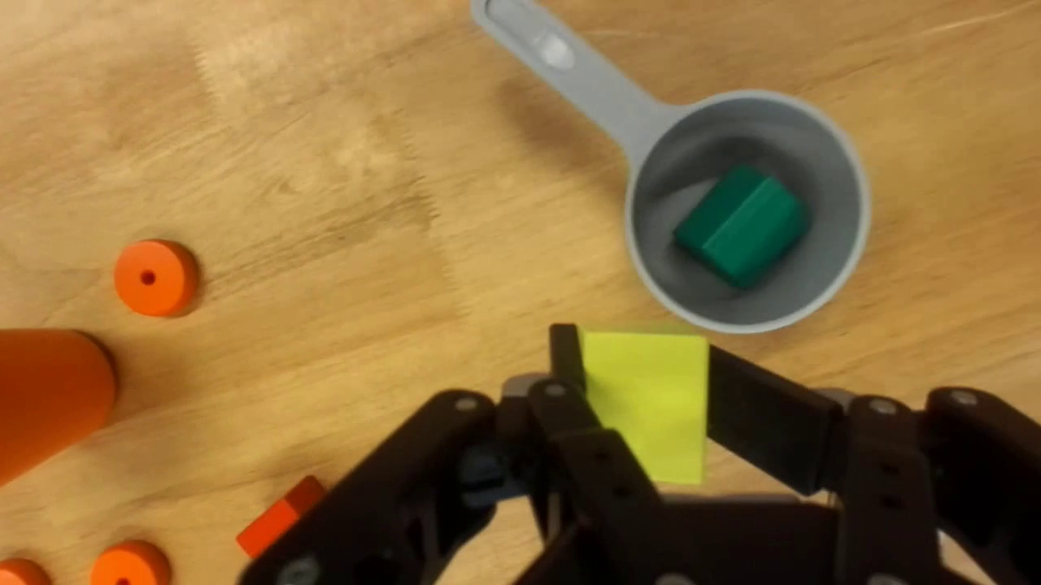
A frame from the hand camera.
[request] Can the hand, opened 1.8 centimetres, get around the green block at 741,227?
[reply] no
[request] the green block at 741,227 vs the yellow block at 646,403, which is further away
[reply] the green block
